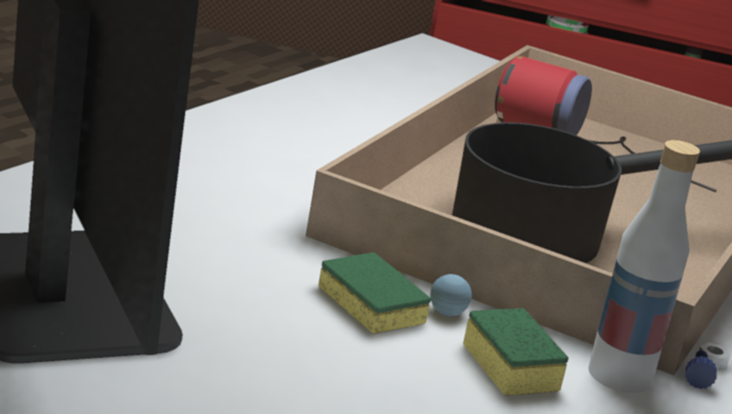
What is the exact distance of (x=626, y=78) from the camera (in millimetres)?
1924

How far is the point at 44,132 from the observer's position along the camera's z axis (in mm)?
1232

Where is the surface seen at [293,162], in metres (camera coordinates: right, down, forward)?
(-0.084, -0.051, 1.677)

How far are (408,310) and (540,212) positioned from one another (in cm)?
21.8

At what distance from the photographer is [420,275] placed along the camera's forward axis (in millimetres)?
1459

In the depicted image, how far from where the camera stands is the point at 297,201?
158.3cm

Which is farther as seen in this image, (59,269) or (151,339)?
(59,269)

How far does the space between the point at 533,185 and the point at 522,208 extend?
0.029 m

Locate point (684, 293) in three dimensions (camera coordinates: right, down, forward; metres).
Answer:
(0.333, 0.091, 1.524)

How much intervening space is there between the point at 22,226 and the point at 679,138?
901 mm

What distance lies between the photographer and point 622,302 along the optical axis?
129.5 cm

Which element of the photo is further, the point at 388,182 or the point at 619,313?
the point at 388,182

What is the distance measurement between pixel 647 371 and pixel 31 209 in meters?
0.571

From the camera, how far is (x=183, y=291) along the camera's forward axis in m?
1.359

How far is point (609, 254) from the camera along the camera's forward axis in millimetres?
1583

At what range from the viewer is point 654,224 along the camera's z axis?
4.156 ft

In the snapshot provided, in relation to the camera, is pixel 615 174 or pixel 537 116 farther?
pixel 537 116
